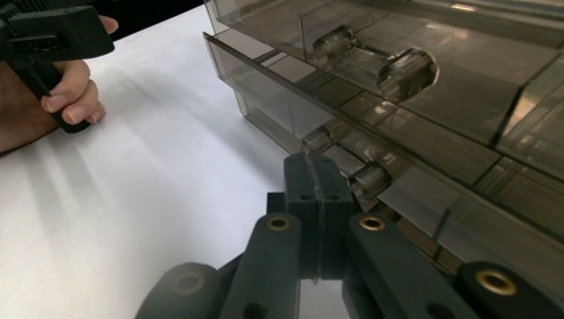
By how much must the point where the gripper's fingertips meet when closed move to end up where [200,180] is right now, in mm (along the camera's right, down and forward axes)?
(-60, 7, 69)

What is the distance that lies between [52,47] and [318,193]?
0.506 feet

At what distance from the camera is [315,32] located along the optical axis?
83 mm

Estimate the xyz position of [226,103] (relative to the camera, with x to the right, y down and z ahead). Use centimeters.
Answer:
(-4.4, -4.5, 23.3)

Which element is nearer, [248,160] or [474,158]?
[474,158]

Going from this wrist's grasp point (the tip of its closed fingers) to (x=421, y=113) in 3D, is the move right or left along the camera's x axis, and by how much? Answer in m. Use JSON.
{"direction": "right", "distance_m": 0.024}

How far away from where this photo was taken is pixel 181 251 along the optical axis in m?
0.150

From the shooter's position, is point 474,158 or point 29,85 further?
point 29,85

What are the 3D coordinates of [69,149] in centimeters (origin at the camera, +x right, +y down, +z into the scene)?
(-17.0, -0.8, 23.1)

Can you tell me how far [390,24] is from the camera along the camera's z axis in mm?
74

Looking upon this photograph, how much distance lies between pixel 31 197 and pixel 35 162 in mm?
42

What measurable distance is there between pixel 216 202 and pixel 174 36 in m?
0.265

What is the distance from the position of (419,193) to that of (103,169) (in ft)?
0.690

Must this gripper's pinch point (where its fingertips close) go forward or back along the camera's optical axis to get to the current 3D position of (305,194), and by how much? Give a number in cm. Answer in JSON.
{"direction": "back", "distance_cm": 3.4}

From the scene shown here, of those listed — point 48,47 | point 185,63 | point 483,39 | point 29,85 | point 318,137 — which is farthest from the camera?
point 185,63

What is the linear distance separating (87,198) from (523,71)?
0.225 metres

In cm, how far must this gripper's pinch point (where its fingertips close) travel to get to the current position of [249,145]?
8.9

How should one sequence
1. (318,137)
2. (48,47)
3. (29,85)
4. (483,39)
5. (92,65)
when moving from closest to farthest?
(483,39), (318,137), (48,47), (29,85), (92,65)

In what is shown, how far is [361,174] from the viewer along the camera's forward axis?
83 mm

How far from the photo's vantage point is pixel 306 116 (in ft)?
0.361

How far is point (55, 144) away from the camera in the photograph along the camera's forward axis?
24.0 cm

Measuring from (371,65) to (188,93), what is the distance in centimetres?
21.4

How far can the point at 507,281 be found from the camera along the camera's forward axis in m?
0.051

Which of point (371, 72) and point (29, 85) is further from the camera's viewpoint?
point (29, 85)

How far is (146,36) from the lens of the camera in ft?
1.199

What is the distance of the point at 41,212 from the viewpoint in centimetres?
18.9

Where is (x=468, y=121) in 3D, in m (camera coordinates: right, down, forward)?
(0.044, -0.009, 0.067)
